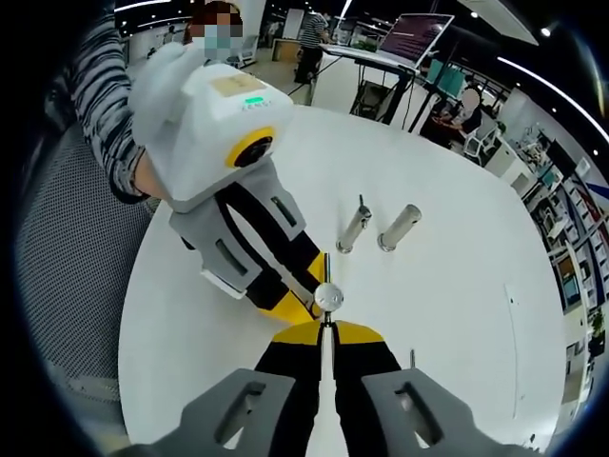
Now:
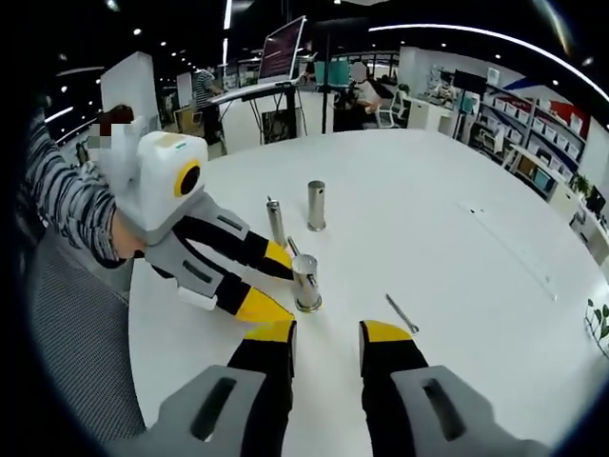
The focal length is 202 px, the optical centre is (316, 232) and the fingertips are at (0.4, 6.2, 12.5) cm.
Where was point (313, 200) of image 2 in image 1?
[401, 222]
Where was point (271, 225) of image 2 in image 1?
[350, 225]
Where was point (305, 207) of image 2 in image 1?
[388, 222]
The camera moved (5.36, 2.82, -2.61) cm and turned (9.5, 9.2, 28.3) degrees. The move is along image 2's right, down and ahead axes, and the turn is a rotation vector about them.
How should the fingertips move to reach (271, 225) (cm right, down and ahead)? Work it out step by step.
In image 1: (350, 225)
Lens distortion: small
Without the rotation = (350, 225) rotated by (-9.5, -9.2, -28.3) degrees = (319, 250)
Shift in x = 319 - 271 = 48 px
Pixels from centre = 319 - 316 = 3 px
Depth = (focal length * move right - pixels from centre * move ahead) / shift = (202 * 5.36 - 3 * (-2.61)) / 48 = (1082.72 - (-7.83)) / 48 = 1090.55 / 48 = 22.7 cm
Right of the camera = (x - centre x) * depth / focal length = (271 - 316) * 22.7 / 202 = -5.1 cm
Down from the camera = (y - centre y) * depth / focal length = (225 - 232) * 22.7 / 202 = -0.8 cm
Offset = (right, down, depth) - fingertips = (-5.1, -0.8, 22.7) - (0.4, 6.2, 12.5) = (-5.5, -7.0, 10.2) cm
Is that point where the fingertips would close? no
